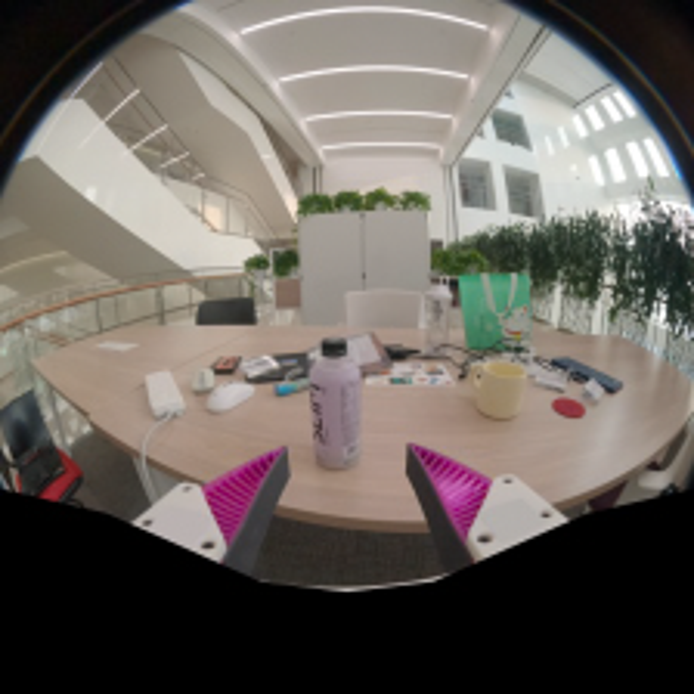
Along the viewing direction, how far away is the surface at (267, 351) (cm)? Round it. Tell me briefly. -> The estimated depth of the surface at (267, 351) from the camera is 89 cm.
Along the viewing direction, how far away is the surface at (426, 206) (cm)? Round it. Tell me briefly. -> The estimated depth of the surface at (426, 206) from the camera is 293 cm.
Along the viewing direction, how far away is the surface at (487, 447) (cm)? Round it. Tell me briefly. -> The estimated depth of the surface at (487, 447) from the camera is 35 cm.
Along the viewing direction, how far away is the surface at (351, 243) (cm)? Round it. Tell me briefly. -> The estimated depth of the surface at (351, 243) from the camera is 309 cm.
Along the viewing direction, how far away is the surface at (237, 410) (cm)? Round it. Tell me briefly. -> The estimated depth of the surface at (237, 410) from the camera is 48 cm.
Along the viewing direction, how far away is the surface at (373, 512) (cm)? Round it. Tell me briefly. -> The estimated depth of the surface at (373, 512) from the camera is 25 cm.
